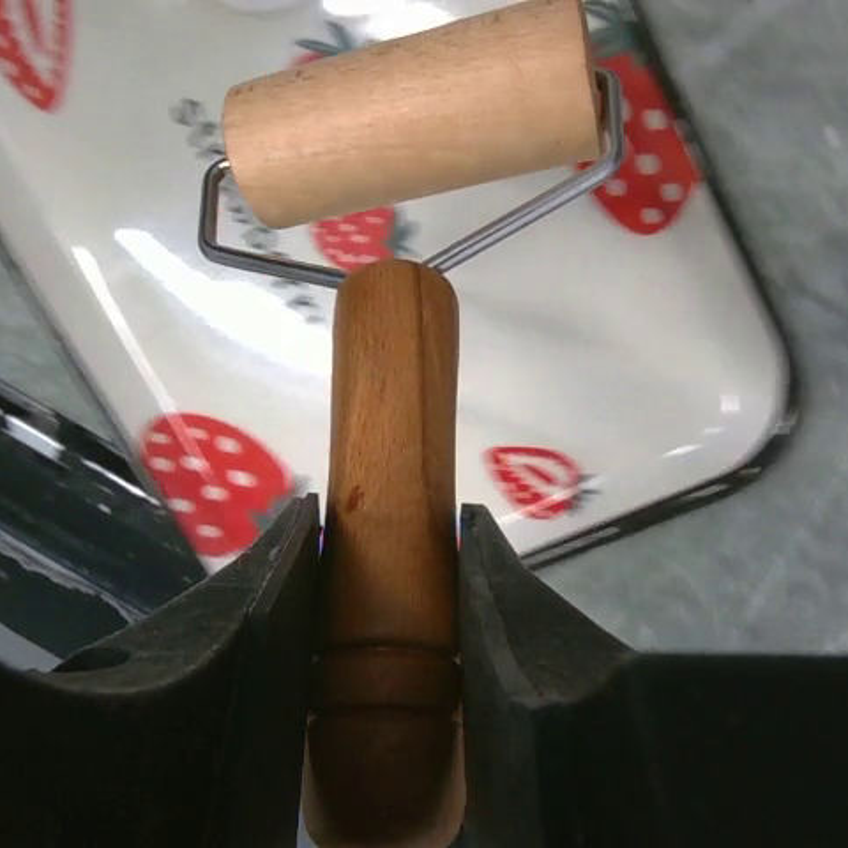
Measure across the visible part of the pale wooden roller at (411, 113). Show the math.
Actual span ≈ 9.0 cm
Edges: (227, 155), (592, 72)
Span in the image = sqrt((592 - 227)^2 + (155 - 72)^2) = 374 px
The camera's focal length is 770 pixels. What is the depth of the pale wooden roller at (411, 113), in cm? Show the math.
Depth = focal length * actual span / span in the image = 770 * 9.0 / 374 = 18.5 cm
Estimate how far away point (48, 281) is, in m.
0.343
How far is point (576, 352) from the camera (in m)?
0.298
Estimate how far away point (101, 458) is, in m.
0.367
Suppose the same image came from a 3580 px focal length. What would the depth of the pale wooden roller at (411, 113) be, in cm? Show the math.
Depth = focal length * actual span / span in the image = 3580 * 9.0 / 374 = 86.1 cm
